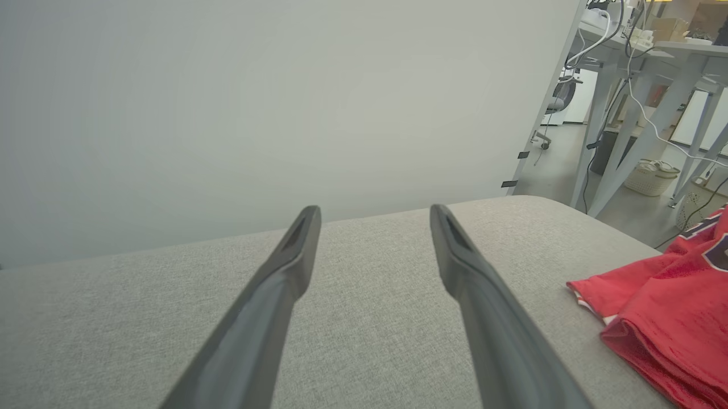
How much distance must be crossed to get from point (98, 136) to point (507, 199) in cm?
73.1

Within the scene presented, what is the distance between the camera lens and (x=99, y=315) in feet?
0.714

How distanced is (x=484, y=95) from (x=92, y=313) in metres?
0.749

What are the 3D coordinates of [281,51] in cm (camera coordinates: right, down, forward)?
(-13.4, -24.0, 45.6)

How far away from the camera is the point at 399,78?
0.554m

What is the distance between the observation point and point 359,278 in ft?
0.946

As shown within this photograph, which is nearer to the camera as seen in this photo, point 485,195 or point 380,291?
point 380,291

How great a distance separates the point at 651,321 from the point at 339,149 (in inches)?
19.93

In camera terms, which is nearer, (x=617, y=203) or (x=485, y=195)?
(x=485, y=195)

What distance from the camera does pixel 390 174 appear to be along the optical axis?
2.149 feet

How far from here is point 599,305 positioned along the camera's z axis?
0.277m

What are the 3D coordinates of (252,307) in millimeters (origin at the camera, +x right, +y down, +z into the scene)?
(-26, 27, 65)

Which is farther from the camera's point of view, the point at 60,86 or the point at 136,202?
the point at 136,202

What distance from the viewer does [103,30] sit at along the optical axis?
0.362 meters

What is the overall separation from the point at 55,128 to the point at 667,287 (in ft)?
2.581

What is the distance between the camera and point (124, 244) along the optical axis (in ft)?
1.650

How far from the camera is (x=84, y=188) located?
1.440 ft

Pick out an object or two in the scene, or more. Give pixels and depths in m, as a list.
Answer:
- white basket (652, 175): 1.775 m
- pale wall (256, 103): 0.479 m
